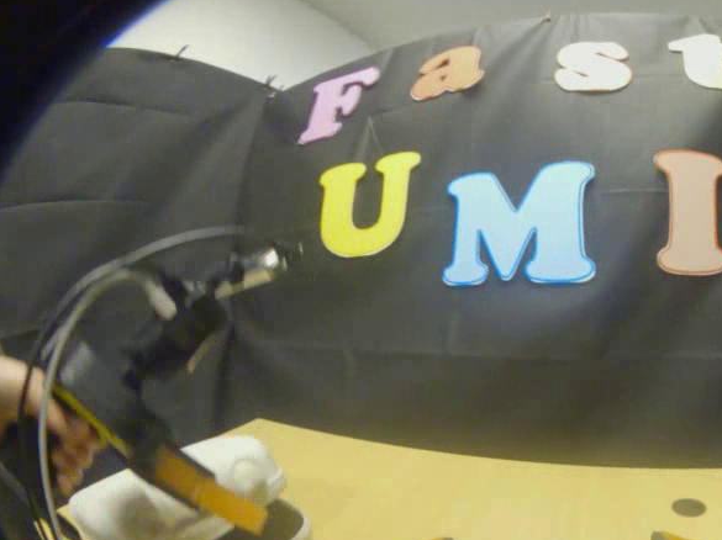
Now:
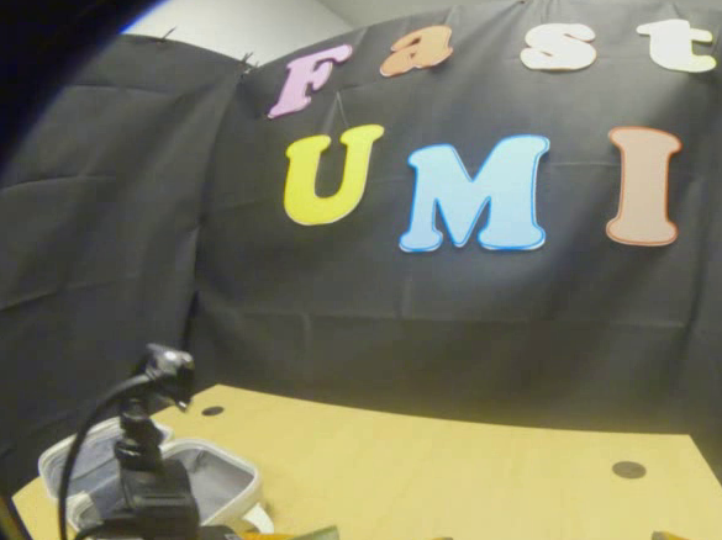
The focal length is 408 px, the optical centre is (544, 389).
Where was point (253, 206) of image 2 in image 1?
[289, 236]
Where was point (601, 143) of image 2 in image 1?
[647, 168]
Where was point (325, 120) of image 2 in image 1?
[358, 146]
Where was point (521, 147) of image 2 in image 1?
[565, 174]
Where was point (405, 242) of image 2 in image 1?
[449, 275]
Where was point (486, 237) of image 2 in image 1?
[534, 270]
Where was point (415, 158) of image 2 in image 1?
[454, 187]
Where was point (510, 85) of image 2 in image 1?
[547, 108]
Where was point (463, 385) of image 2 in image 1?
[514, 422]
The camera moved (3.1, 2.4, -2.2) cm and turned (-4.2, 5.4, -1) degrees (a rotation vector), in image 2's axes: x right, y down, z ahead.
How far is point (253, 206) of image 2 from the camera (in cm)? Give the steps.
In image 1: (289, 236)
Lens distortion: too large to triangulate
Estimated depth ≈ 73.2 cm
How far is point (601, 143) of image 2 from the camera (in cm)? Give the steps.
In image 1: (647, 168)
Lens distortion: too large to triangulate
Estimated depth ≈ 66.9 cm
